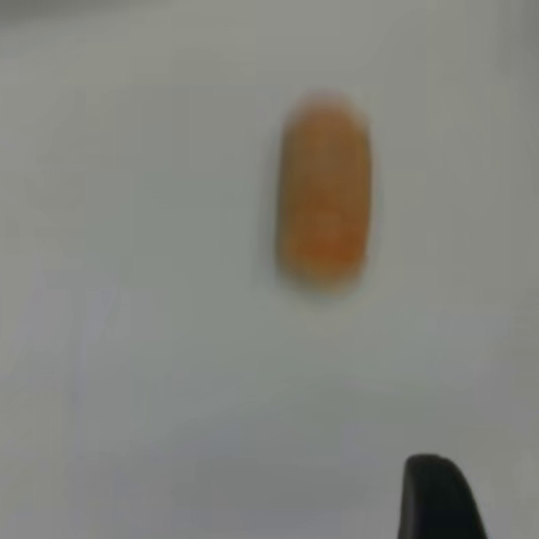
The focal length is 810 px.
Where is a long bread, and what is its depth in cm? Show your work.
Location: (325, 190)
Edges: (277, 191), (370, 195)
Size in pixels = √((370 - 277)² + (195 - 191)²) = 93 px
Real size ≈ 6.2 cm
Depth = focal length × real size / size in pixels = 810 × 6.2 / 93 = 54.0 cm
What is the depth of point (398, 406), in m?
0.488
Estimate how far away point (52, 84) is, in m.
0.652
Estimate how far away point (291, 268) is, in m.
0.546
